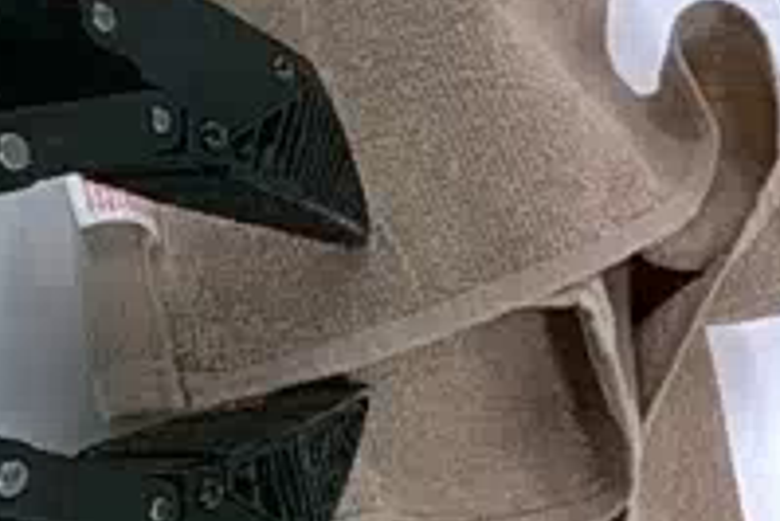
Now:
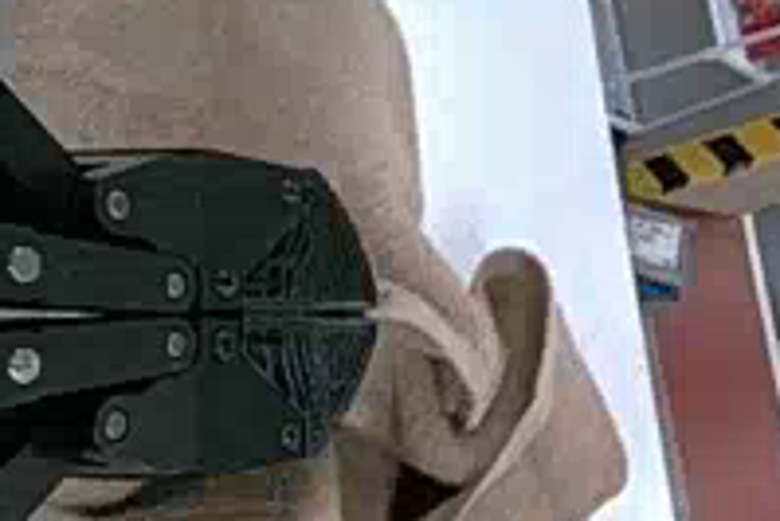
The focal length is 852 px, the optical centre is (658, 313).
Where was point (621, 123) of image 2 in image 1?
hidden
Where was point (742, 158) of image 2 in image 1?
out of view
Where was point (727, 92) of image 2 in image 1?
out of view
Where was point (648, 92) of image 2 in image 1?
out of view
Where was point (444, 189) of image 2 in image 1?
out of view
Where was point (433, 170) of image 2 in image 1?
out of view
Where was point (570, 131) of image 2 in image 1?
out of view
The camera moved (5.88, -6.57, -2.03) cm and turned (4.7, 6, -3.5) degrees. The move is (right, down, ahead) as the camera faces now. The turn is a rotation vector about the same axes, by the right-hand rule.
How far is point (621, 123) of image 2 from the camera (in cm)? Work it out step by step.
Same point in image 1: hidden, so can't triangulate
Estimated depth ≈ 221.9 cm
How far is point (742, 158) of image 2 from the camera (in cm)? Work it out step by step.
Same point in image 1: out of view, so can't triangulate
Estimated depth ≈ 221.4 cm
